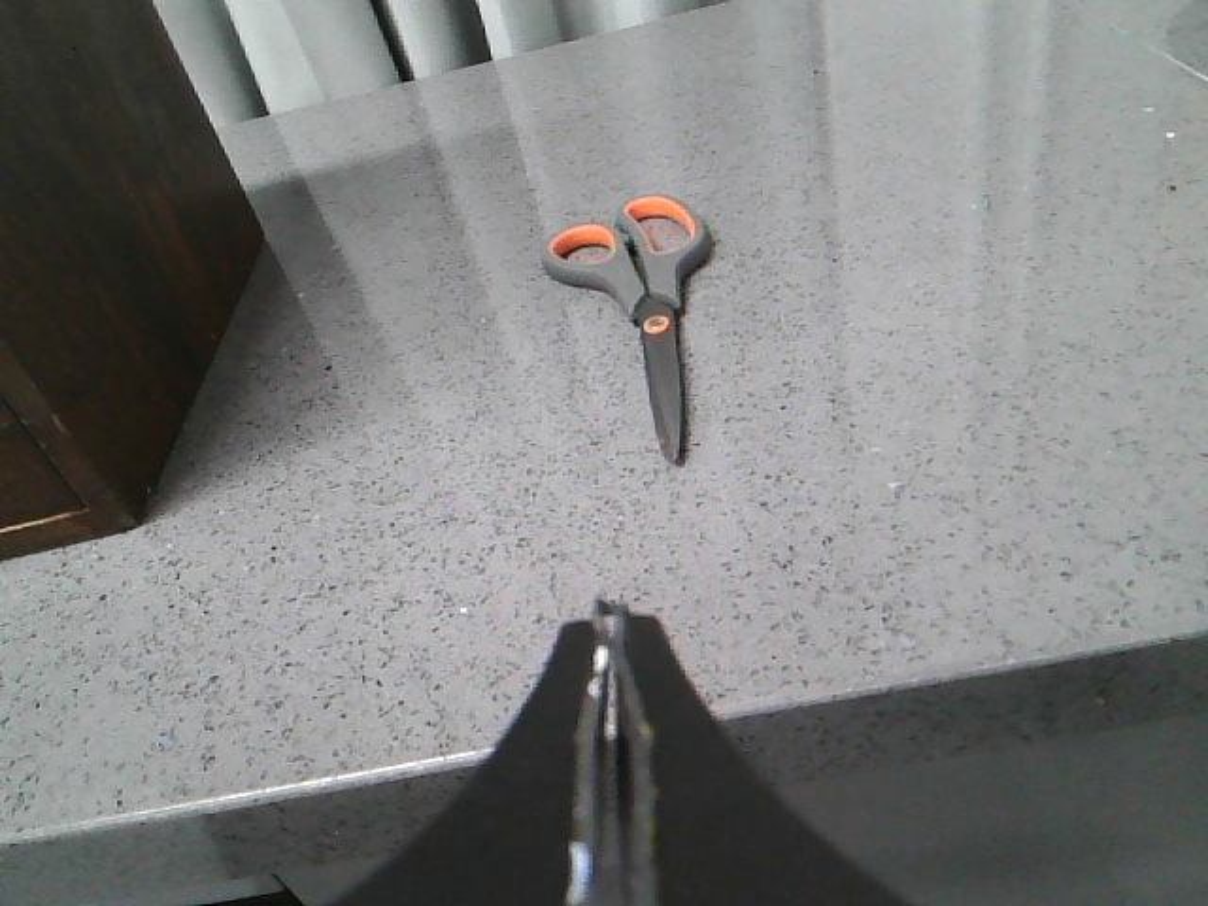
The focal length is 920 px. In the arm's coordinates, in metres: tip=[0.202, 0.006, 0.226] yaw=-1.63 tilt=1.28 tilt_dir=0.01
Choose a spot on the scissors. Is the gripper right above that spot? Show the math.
Scissors: at (638, 263)
Spot straight below the gripper: below the image
Gap right in the image ≈ -0.008 m
Gap up in the image ≈ 0.323 m
Image right, in the arm's axes = (cos(yaw), sin(yaw)) = (cos(-1.63), sin(-1.63)) = (-0.059, -0.998)
Image up, in the arm's axes = (-sin(yaw), cos(yaw)) = (0.998, -0.059)
Move = gap right · image right + gap up · image up = -0.008 · (-0.059, -0.998) + 0.323 · (0.998, -0.059) = (0.323, -0.011) m
Target = tip + move = (0.202, 0.006) + (0.323, -0.011) = (0.525, -0.005) m
Distance to move = √(0.323² + (-0.011)²) = 0.323 m
Lined up (within 0.02 m)? 0.323 ≥ 0.02, so no
